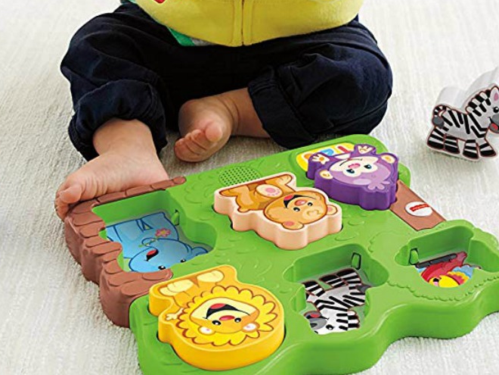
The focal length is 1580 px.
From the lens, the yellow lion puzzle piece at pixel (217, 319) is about 968 mm away.
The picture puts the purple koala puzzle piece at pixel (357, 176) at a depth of 1110 mm.
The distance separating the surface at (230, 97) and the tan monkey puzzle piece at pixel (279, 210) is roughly 186 mm.
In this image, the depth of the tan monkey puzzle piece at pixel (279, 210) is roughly 1075 mm.
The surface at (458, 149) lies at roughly 1208 mm from the camera.
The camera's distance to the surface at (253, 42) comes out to 1265 mm.
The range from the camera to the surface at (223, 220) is 1083 mm.
